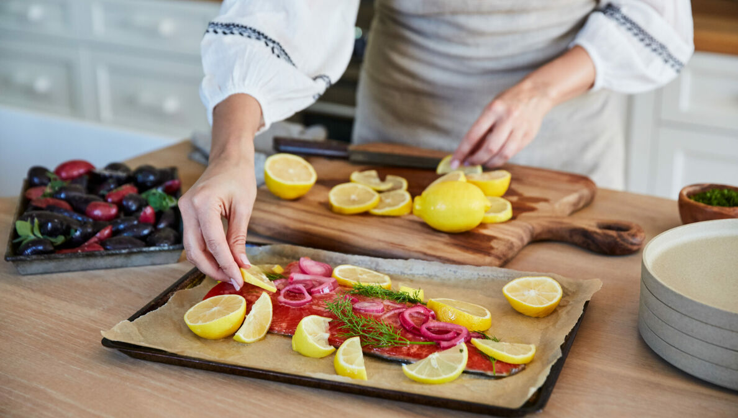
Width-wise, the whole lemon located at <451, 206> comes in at 0.056 m.
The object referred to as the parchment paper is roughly 0.429 m long.
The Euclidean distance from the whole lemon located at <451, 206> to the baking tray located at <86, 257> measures 0.395 m.
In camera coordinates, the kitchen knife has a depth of 1.382 m.
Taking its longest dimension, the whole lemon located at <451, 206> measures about 0.085 m.
